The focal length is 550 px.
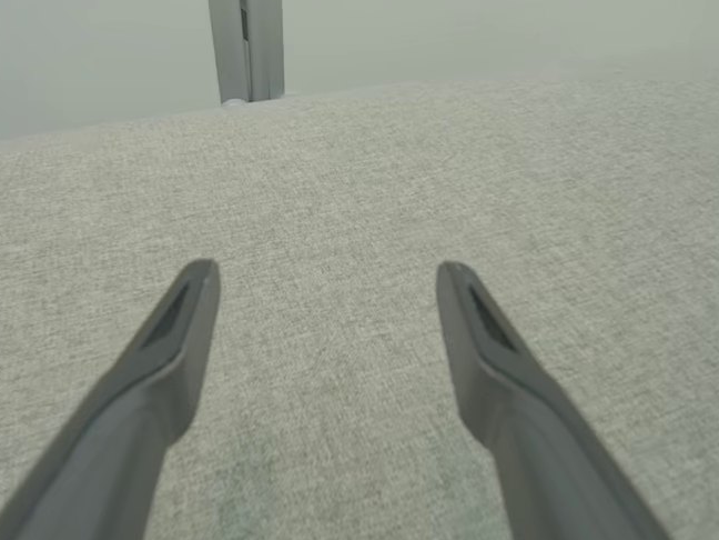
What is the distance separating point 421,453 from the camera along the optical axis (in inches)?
5.26

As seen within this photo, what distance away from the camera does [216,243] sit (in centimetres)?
18.8

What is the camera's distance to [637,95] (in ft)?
1.032

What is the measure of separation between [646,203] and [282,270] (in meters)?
0.146

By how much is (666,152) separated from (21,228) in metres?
0.276

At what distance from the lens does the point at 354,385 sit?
14.7 centimetres

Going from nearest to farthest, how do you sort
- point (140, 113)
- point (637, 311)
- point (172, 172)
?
point (637, 311), point (172, 172), point (140, 113)

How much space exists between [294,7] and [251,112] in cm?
32.1

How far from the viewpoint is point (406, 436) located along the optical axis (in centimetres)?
13.7

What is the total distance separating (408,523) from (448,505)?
0.41 inches

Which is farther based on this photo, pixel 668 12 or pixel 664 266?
pixel 668 12

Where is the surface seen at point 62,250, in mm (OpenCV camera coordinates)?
(-104, -7, 182)

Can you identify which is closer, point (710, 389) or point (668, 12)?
point (710, 389)

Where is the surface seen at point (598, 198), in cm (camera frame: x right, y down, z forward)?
(9.5, -2.9, 22.0)

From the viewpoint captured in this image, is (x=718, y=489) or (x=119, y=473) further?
(x=718, y=489)

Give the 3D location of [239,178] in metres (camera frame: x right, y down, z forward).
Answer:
(-0.050, -0.040, 0.225)

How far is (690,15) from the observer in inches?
31.25

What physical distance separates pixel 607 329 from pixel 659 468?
0.144 feet

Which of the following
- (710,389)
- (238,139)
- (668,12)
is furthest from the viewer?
(668,12)

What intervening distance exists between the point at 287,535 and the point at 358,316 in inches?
2.61

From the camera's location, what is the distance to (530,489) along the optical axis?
7.0 cm

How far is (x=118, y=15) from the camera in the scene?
484 millimetres

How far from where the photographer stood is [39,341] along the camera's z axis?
15.1 centimetres
